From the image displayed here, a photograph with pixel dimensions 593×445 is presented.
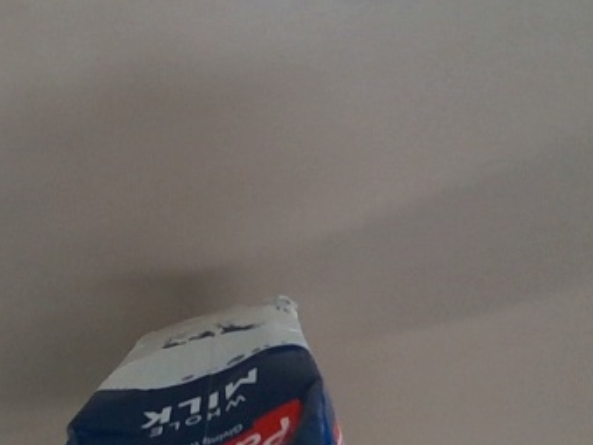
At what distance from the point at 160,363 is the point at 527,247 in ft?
0.999

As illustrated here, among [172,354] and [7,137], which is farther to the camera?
[7,137]

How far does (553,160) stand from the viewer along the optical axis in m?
0.424

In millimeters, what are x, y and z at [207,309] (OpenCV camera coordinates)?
(-58, 56, 434)

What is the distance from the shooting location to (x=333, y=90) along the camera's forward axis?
1.317ft

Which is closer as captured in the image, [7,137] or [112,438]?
[112,438]

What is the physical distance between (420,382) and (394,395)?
20 mm

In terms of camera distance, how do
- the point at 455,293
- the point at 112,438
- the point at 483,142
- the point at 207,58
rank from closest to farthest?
1. the point at 112,438
2. the point at 207,58
3. the point at 483,142
4. the point at 455,293

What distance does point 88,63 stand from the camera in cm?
38.6

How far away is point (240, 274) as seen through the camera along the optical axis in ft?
1.408

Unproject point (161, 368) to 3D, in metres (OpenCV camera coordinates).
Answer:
(-0.040, 0.043, 0.195)

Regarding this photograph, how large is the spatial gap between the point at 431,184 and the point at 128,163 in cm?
18.3

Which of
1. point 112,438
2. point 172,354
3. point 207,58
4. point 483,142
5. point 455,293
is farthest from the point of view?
point 455,293

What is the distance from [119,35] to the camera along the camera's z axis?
383 millimetres

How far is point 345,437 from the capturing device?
470mm

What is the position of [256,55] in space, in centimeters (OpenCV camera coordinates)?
(-2.4, -9.4, 39.2)

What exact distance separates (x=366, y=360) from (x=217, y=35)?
226mm

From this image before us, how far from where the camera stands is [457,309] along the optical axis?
447 millimetres

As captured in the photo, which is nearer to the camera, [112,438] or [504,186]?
[112,438]

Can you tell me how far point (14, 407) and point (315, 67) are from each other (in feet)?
0.984

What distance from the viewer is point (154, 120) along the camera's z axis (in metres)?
0.398

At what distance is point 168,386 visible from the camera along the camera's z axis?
0.592 feet

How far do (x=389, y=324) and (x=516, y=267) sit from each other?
0.290 ft
